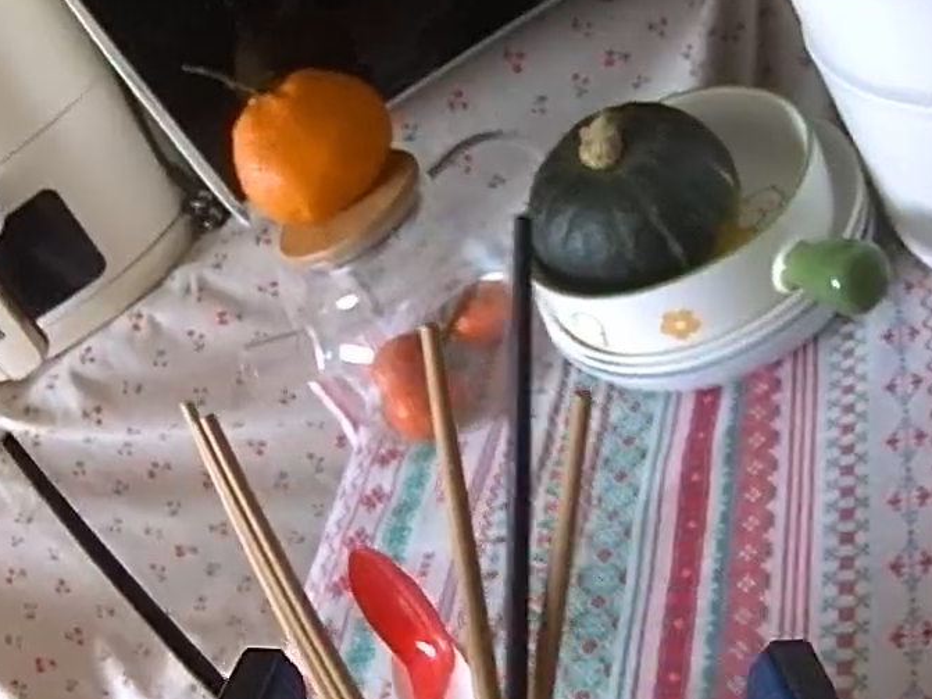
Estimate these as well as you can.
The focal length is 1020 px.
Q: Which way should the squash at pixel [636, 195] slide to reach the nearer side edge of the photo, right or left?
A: right
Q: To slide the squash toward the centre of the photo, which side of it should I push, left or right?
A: right
